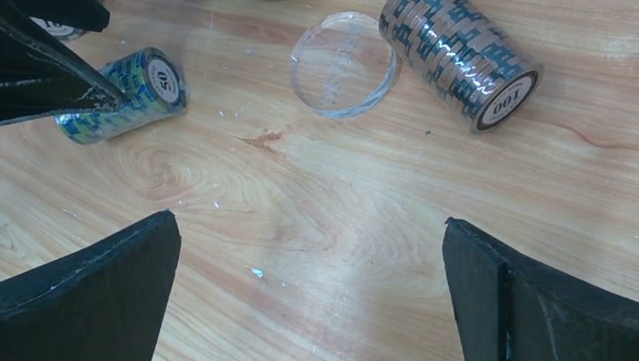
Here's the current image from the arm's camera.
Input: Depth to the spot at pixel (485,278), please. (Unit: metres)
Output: Somewhere near 0.106 m.
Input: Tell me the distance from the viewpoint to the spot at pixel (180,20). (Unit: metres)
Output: 0.309 m.
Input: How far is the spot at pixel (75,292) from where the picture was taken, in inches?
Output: 3.6 in, roughly.
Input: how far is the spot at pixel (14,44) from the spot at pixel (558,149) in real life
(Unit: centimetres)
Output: Just about 23.8 cm.
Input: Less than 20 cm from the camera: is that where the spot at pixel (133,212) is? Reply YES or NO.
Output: NO.
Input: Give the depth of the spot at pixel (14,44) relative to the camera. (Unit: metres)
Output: I'd say 0.201 m.
